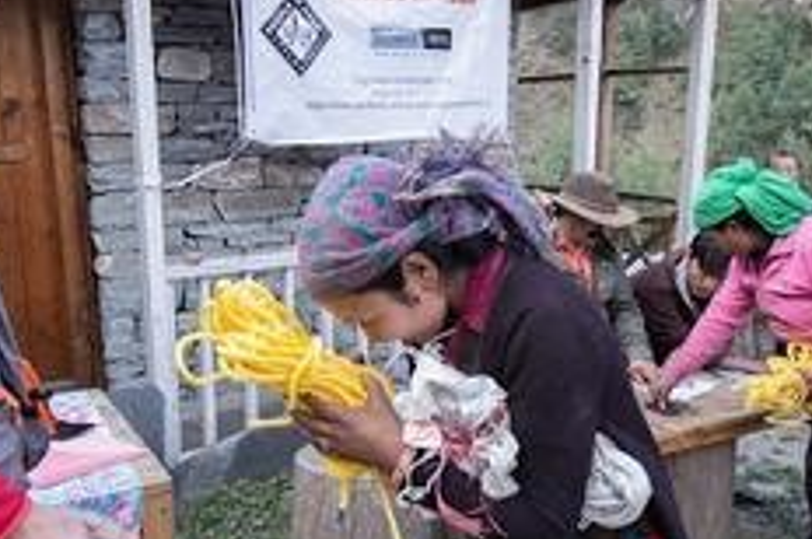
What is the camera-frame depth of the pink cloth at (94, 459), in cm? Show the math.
Edges: (30, 482), (145, 448)
Real size across the view ≈ 32.1 cm
Size in the image = √((145 − 30)² + (482 − 448)²) = 120 px
Focal length ≈ 970 px
Distance = focal length × real size / size in the image = 970 × 32.1 / 120 = 259.5 cm
